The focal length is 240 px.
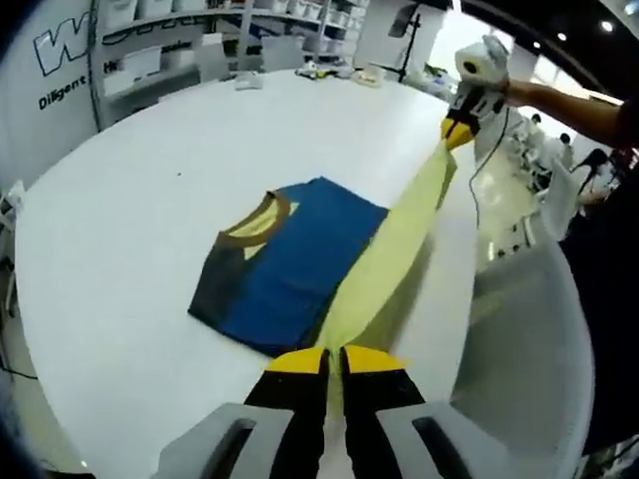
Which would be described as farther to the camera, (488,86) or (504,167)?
(504,167)

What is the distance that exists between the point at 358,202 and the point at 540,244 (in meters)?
0.329

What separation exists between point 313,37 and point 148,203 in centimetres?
390.6

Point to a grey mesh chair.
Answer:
(527, 351)

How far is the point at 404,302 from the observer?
315mm

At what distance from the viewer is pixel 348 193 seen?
17.34 inches

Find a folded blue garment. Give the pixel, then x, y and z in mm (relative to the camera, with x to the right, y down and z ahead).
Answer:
[299,265], at (-27, 35, 329)

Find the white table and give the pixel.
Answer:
(118, 249)

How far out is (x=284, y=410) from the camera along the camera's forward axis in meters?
0.059

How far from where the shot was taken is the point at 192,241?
33.2 centimetres

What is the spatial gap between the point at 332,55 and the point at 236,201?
4275 mm

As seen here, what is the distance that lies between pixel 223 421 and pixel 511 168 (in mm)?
4821

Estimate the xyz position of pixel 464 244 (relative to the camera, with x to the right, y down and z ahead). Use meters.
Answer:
(0.284, 0.011, 0.414)

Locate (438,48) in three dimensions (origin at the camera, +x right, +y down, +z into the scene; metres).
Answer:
(2.484, -4.166, 3.547)

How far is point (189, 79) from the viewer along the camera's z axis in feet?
6.199

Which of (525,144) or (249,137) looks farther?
(525,144)

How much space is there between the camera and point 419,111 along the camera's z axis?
1.043m

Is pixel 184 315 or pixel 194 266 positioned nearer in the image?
pixel 184 315

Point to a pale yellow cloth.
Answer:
[397, 249]

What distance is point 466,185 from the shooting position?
22.91 inches

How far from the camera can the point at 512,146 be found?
11.340ft
